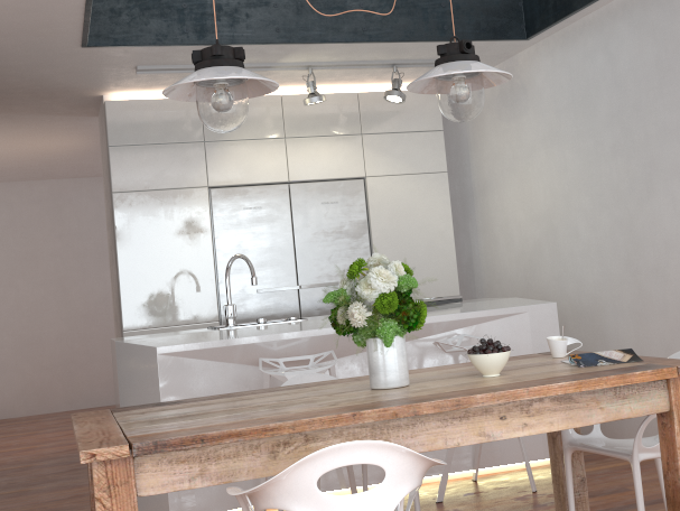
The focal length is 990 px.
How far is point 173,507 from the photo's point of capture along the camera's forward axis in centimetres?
476

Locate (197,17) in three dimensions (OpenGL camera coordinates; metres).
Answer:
(-0.80, 1.35, -5.60)

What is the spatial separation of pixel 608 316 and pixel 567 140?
1115 millimetres

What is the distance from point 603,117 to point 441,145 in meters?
1.82

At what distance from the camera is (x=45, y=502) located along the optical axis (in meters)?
5.86

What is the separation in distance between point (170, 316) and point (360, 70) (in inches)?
82.0

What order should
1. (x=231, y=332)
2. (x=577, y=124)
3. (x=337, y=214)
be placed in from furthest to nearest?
1. (x=337, y=214)
2. (x=577, y=124)
3. (x=231, y=332)

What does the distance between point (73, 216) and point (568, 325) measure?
21.4 feet

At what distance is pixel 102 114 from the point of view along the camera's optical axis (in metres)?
6.99

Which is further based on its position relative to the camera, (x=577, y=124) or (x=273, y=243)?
(x=273, y=243)

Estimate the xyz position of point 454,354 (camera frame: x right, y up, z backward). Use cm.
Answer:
(60, -52, -522)

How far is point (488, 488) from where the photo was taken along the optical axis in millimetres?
4993

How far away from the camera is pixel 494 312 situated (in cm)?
525

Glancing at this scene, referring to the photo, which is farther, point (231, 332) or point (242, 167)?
point (242, 167)

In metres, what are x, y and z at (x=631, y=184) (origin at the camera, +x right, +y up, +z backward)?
(1.61, 0.39, -5.42)

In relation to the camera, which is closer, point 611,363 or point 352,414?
point 352,414

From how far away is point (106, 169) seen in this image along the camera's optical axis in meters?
6.95

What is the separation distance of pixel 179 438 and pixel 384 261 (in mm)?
980

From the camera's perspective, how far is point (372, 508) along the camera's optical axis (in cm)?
247

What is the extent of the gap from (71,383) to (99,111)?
4.48 m

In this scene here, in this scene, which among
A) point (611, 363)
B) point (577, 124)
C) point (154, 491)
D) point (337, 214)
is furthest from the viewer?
point (337, 214)

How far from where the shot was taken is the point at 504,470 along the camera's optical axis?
535 centimetres

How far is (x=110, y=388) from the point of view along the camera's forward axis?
11.0 m
